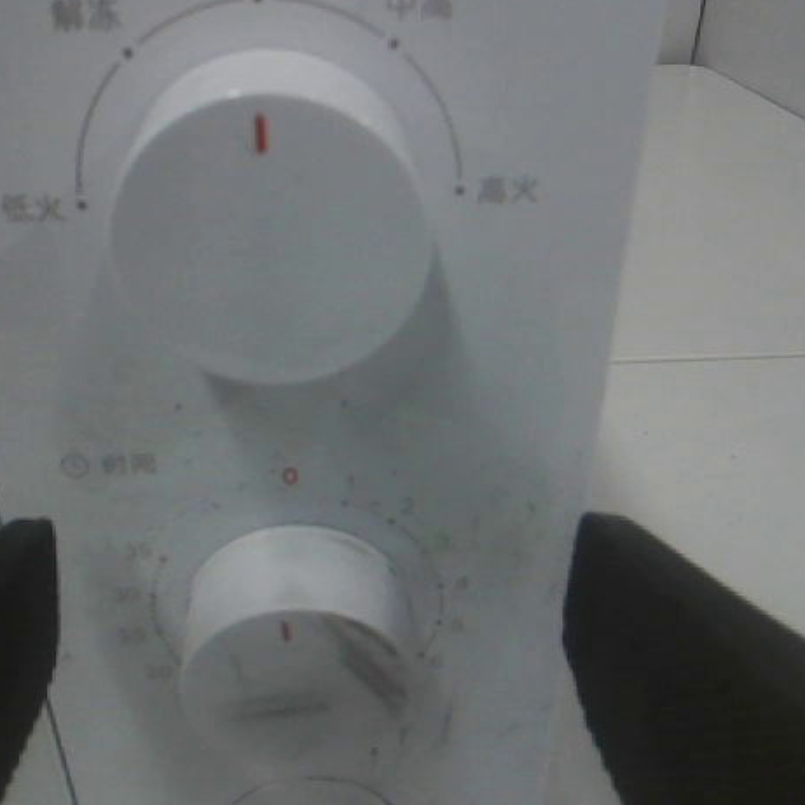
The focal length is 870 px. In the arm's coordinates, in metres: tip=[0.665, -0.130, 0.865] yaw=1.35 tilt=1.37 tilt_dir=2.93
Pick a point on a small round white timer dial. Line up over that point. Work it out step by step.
Small round white timer dial: pixel (294, 639)
Where the gripper would land: (314, 579)
Offset right in the image ≈ -0.003 m
Offset up in the image ≈ 0.001 m
Image right, in the arm's axes = (cos(yaw), sin(yaw)) = (cos(1.35), sin(1.35)) = (0.219, 0.976)
Image up, in the arm's axes = (-sin(yaw), cos(yaw)) = (-0.976, 0.219)
Move = offset right * image right + offset up * image up = -0.003 * (0.219, 0.976) + 0.001 * (-0.976, 0.219) = (-0.002, -0.003) m
Goal = tip + move = (0.665, -0.130) + (-0.002, -0.003) = (0.663, -0.133) m
Length of the move = sqrt((-0.002)^2 + (-0.003)^2) = 0.004 m
Already lined up (within 0.02 m)? 0.004 < 0.02, so yes
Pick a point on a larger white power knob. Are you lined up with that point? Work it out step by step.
Larger white power knob: pixel (268, 220)
Where the gripper would land: (314, 579)
Offset right in the image ≈ -0.005 m
Offset up in the image ≈ 0.005 m
Image right, in the arm's axes = (cos(yaw), sin(yaw)) = (cos(1.35), sin(1.35)) = (0.219, 0.976)
Image up, in the arm's axes = (-sin(yaw), cos(yaw)) = (-0.976, 0.219)
Move = offset right * image right + offset up * image up = -0.005 * (0.219, 0.976) + 0.005 * (-0.976, 0.219) = (-0.006, -0.004) m
Goal = tip + move = (0.665, -0.130) + (-0.006, -0.004) = (0.659, -0.134) m
Length of the move = sqrt((-0.006)^2 + (-0.004)^2) = 0.007 m
Lined up (within 0.02 m)? 0.007 < 0.02, so yes
